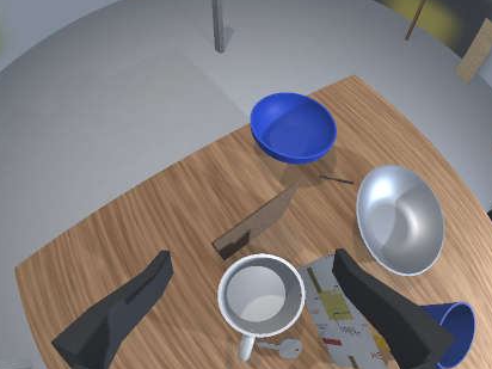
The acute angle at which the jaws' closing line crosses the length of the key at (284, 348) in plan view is 15 degrees.
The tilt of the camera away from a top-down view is 26 degrees.
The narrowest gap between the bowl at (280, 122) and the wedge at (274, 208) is 5 cm.
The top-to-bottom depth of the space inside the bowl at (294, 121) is 5 cm.
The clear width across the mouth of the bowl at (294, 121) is 13 cm.
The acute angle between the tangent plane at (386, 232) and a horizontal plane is 0 degrees.
